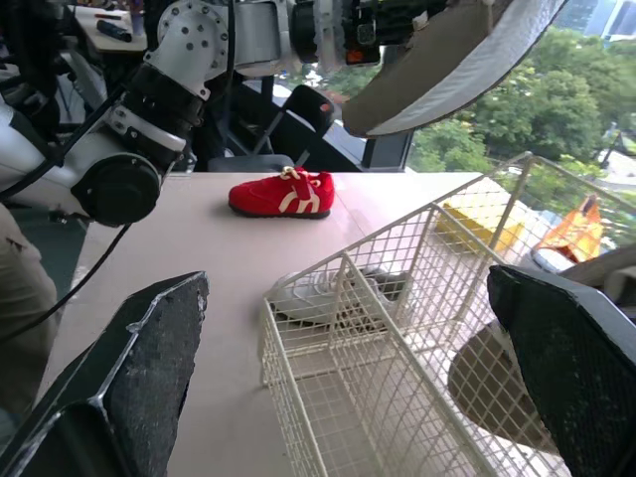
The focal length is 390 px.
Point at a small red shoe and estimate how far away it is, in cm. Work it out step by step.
Pixel: (299, 194)
Opposite edges: (230, 191), (334, 193)
Size in the image = √((334 - 230)² + (193 - 191)²) = 104 px
Physical size ≈ 16.0 cm
Depth = focal length × physical size / size in the image = 390 × 16.0 / 104 = 60.0 cm
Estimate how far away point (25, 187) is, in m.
0.27
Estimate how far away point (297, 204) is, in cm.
59.1
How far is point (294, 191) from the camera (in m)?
0.59
